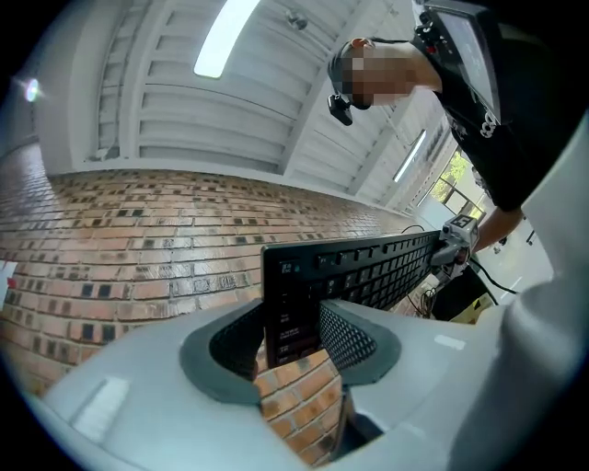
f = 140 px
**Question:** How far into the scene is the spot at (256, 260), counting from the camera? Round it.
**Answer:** Maybe 0.5m.

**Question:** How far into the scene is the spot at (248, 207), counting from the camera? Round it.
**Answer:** Maybe 0.8m.

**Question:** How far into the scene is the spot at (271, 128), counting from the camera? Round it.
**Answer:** Maybe 1.3m.

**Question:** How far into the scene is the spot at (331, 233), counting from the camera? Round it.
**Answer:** Maybe 0.9m.

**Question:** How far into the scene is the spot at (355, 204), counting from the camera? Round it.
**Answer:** Maybe 2.0m.

